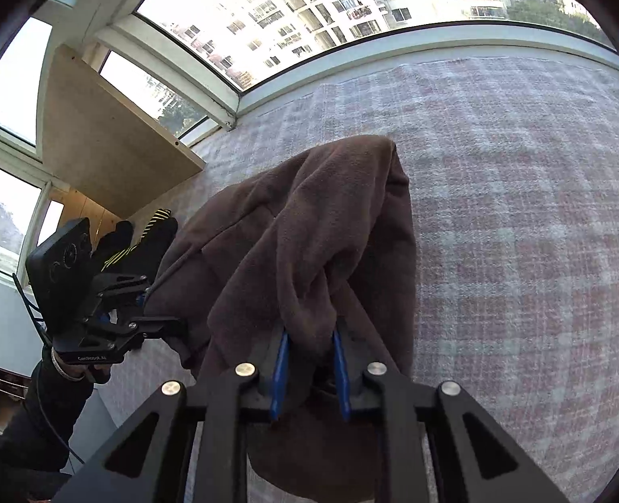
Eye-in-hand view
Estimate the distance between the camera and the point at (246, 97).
about 36.6cm

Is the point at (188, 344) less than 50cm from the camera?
yes

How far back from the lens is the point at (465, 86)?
about 17.1cm

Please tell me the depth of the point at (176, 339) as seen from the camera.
about 18.5cm

